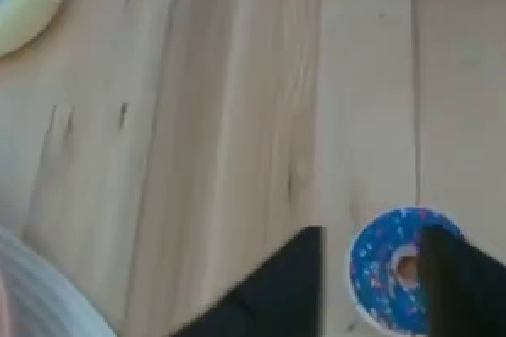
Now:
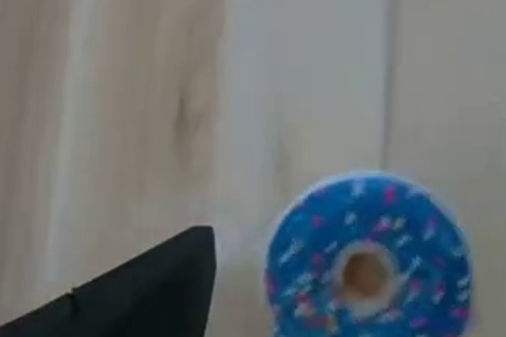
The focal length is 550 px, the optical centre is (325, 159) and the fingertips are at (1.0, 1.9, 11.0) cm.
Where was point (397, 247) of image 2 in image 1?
[428, 247]
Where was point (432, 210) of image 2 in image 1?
[446, 226]
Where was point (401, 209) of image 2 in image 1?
[428, 225]
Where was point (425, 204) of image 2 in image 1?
[442, 222]
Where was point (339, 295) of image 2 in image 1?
[394, 276]
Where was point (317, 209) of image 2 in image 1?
[380, 226]
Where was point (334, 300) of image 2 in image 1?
[392, 278]
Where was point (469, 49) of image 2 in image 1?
[467, 135]
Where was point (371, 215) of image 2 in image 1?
[411, 229]
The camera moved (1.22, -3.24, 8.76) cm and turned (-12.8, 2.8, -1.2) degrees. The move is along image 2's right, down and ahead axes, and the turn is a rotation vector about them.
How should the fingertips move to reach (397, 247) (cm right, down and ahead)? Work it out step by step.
Match in image 1: (428, 247)
Lens distortion: small
With the camera's turn undone = (428, 247) rotated by (12.8, -2.8, 1.2) degrees = (399, 125)
Parallax in y = 125 - 247 = -122 px
Pixels from centre = 125 - 159 = -34 px
Depth = (focal length * move down - pixels from centre * move ahead) / parallax = (550 * (-3.24) - (-34) * 8.76) / (-122) = (-1782 - (-297.84)) / (-122) = -1484.16 / (-122) = 12.2 cm
Right of the camera = (x - centre x) * depth / focal length = (397 - 325) * 12.2 / 550 = 1.6 cm
Down from the camera = (y - centre y) * depth / focal length = (247 - 159) * 12.2 / 550 = 2.0 cm
From the fingertips = (right, down, depth) - fingertips = (1.6, 2.0, 12.2) - (1.0, 1.9, 11.0) = (0.6, 0.1, 1.2) cm
Between the fingers? maybe
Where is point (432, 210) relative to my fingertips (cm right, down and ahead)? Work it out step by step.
Match in image 1: (446, 226)
Lens distortion: small
With the camera's turn undone = (446, 226) rotated by (12.8, -2.8, 1.2) degrees = (418, 105)
Parallax in y = 105 - 210 = -105 px
Pixels from centre = 105 - 159 = -54 px
Depth = (focal length * move down - pixels from centre * move ahead) / parallax = (550 * (-3.24) - (-54) * 8.76) / (-105) = (-1782 - (-473.04)) / (-105) = -1308.96 / (-105) = 12.5 cm
Right of the camera = (x - centre x) * depth / focal length = (432 - 325) * 12.5 / 550 = 2.4 cm
Down from the camera = (y - centre y) * depth / focal length = (210 - 159) * 12.5 / 550 = 1.2 cm
From the fingertips = (right, down, depth) - fingertips = (2.4, 1.2, 12.5) - (1.0, 1.9, 11.0) = (1.4, -0.7, 1.5) cm
Between the fingers? no
